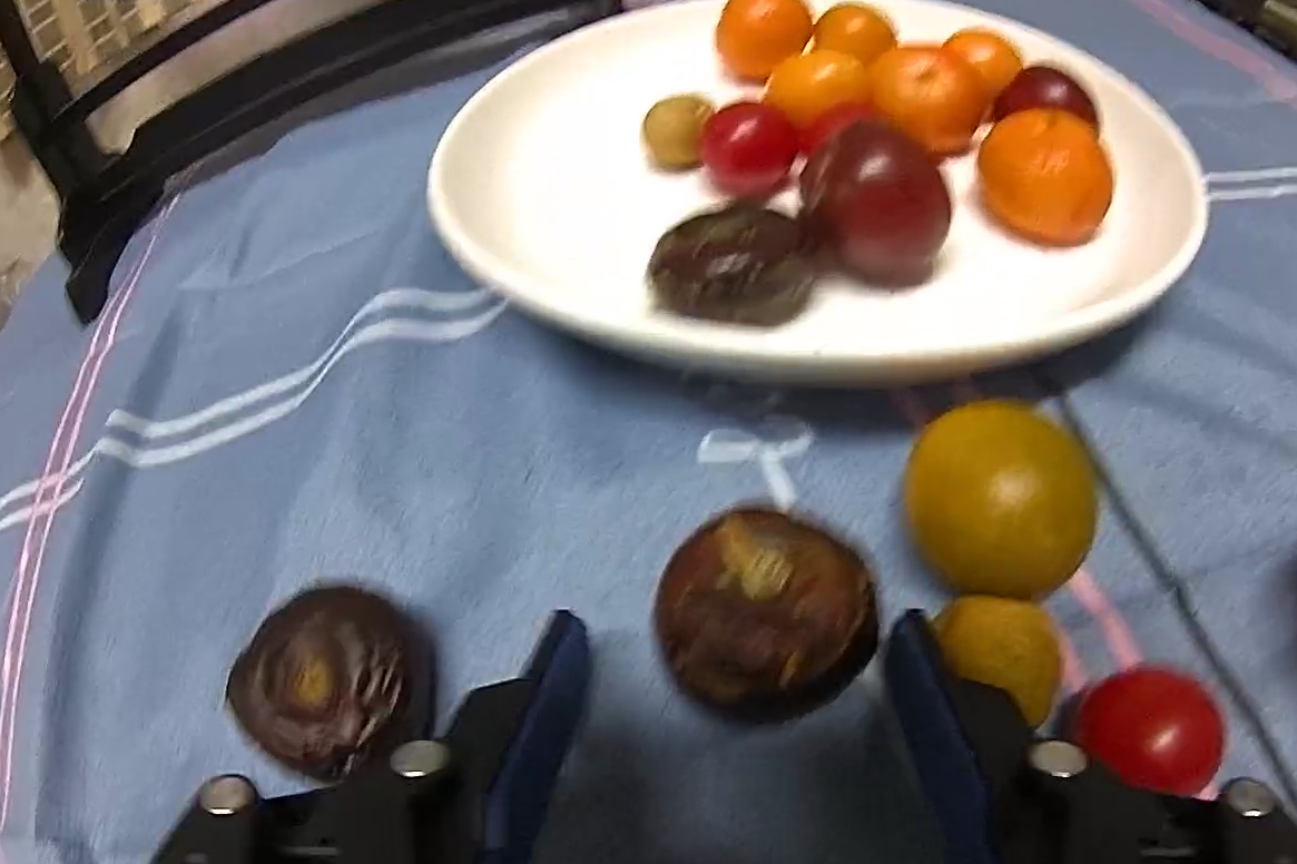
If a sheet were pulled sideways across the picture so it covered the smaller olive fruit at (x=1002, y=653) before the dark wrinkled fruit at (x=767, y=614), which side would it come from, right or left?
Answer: right
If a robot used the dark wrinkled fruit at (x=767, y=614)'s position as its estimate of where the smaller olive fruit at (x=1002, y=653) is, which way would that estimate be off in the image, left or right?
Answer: left
